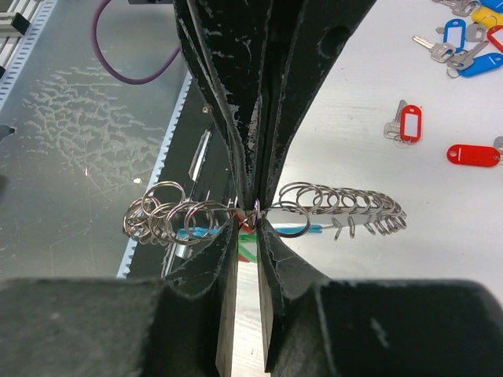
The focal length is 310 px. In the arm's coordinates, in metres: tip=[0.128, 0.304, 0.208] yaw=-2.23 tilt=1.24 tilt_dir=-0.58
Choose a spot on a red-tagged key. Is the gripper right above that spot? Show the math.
Red-tagged key: at (460, 153)
Where the gripper would land: (247, 224)
Offset right in the image ~ 0.189 m
Offset up in the image ~ 0.111 m
Image right, in the arm's axes = (cos(yaw), sin(yaw)) = (cos(-2.23), sin(-2.23)) = (-0.612, -0.790)
Image up, in the arm's axes = (-sin(yaw), cos(yaw)) = (0.790, -0.612)
Move = offset right * image right + offset up * image up = 0.189 * (-0.612, -0.790) + 0.111 * (0.790, -0.612) = (-0.028, -0.217) m
Target = tip + move = (0.128, 0.304) + (-0.028, -0.217) = (0.100, 0.087) m
Length of the move = sqrt((-0.028)**2 + (-0.217)**2) = 0.219 m
Lined up (within 0.02 m)? 0.219 >= 0.02, so no
